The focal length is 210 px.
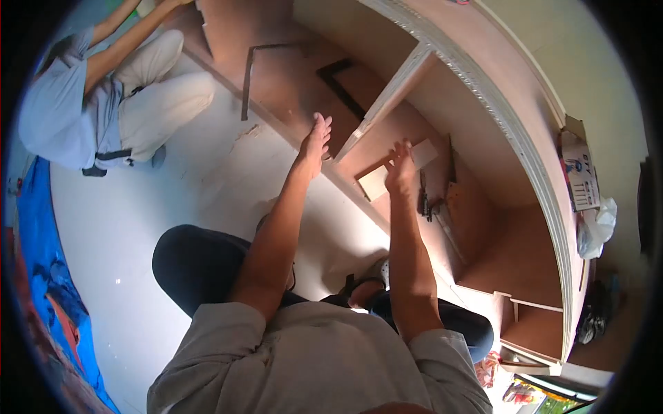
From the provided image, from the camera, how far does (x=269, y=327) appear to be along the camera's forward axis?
0.301 metres

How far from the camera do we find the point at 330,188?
800 millimetres

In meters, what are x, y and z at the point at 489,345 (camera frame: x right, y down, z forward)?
(0.383, 0.327, 0.322)

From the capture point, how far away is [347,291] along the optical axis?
1.548 feet

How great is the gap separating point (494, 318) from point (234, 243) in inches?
48.36

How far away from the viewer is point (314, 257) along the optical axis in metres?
0.731

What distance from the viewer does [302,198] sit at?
0.430m

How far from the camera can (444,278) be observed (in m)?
0.729

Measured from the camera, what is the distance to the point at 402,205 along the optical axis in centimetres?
45.2

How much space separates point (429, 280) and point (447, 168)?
0.542 meters

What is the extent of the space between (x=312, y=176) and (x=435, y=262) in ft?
1.927

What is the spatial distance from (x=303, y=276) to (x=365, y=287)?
8.67 inches

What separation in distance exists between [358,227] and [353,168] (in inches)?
8.79

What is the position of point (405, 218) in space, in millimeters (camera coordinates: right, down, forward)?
(161, 19, 437)

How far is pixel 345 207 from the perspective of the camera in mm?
790

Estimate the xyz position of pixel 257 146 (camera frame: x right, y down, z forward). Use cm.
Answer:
(-28.1, -24.3, 76.2)

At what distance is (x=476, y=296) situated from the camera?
0.752m

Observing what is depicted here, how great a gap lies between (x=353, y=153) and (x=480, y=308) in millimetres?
925
